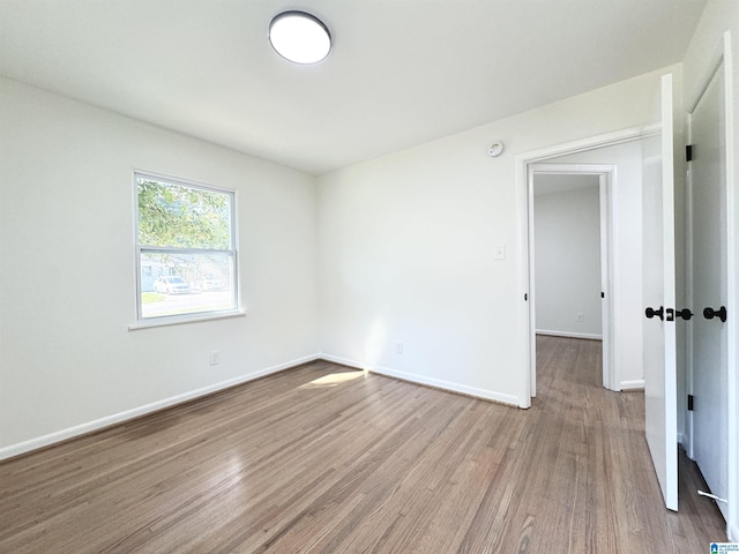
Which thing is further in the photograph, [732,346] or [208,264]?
[208,264]

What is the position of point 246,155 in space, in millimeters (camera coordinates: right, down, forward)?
(-1339, -1327, 3271)

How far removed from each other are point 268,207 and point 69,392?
7.68ft

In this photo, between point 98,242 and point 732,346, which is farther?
point 98,242

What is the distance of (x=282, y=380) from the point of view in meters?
3.34

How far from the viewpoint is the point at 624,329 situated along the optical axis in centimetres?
296

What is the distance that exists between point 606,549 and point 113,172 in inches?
149

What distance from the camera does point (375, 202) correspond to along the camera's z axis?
346 centimetres

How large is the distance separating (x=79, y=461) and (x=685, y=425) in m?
3.86

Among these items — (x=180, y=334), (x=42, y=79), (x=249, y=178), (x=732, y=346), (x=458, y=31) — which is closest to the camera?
(x=732, y=346)

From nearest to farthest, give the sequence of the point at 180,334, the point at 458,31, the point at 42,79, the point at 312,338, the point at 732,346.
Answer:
the point at 732,346 < the point at 458,31 < the point at 42,79 < the point at 180,334 < the point at 312,338

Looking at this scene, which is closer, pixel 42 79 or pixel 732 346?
pixel 732 346

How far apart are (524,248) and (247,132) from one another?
2.66 metres

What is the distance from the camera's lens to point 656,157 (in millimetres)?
1572

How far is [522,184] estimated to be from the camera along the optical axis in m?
2.50

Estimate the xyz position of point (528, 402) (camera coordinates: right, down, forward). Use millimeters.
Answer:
(1338, 1056, 2531)

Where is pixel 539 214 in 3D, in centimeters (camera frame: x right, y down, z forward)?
(313, -116, 552)

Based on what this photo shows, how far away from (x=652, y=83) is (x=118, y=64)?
11.1ft

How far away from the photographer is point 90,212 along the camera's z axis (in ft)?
7.50

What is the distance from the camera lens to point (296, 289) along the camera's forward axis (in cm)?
384

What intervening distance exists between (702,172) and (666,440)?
1.38m

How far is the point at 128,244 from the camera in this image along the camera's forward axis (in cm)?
246

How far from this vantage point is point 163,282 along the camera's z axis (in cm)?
272
